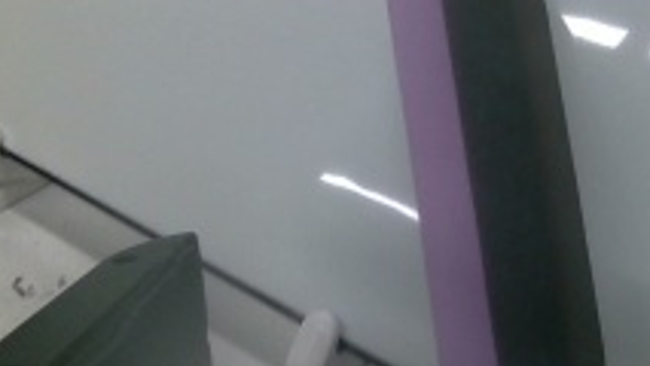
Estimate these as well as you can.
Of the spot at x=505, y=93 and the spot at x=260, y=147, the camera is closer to the spot at x=505, y=93.
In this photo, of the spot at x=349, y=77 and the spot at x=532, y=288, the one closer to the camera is the spot at x=532, y=288.
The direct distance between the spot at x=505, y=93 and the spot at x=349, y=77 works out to 7.9 centimeters.
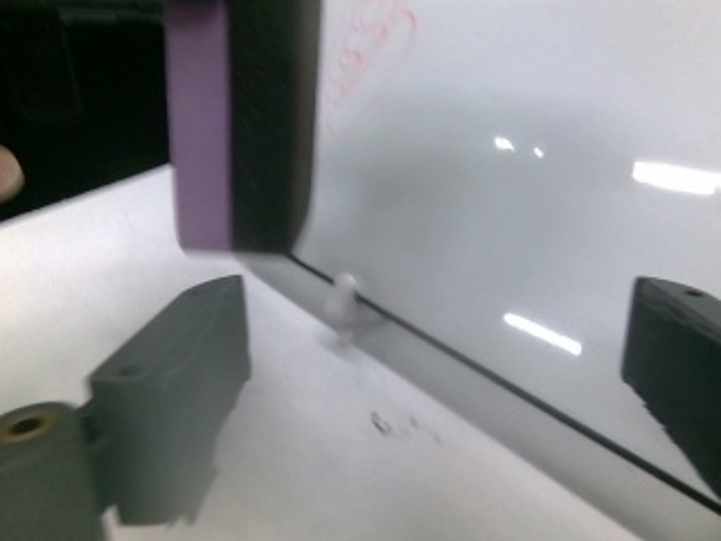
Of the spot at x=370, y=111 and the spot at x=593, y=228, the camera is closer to the spot at x=593, y=228.
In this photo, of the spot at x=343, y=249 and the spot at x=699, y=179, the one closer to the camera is the spot at x=699, y=179.
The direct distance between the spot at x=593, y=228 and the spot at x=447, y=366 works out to 9.1 centimeters.
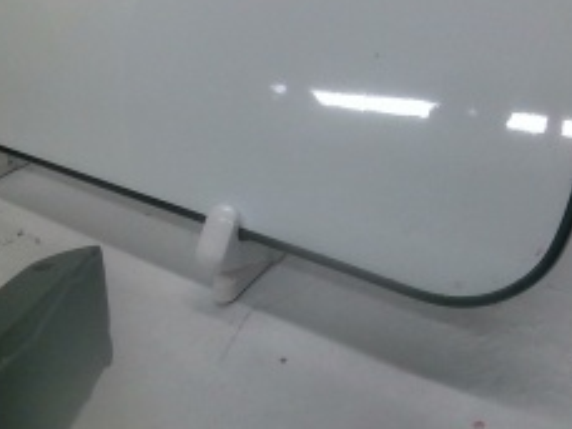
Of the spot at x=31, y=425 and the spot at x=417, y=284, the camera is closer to the spot at x=31, y=425.
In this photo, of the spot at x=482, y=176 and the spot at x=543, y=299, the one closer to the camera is the spot at x=482, y=176.
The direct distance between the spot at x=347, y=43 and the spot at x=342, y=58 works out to 0.5 centimeters.
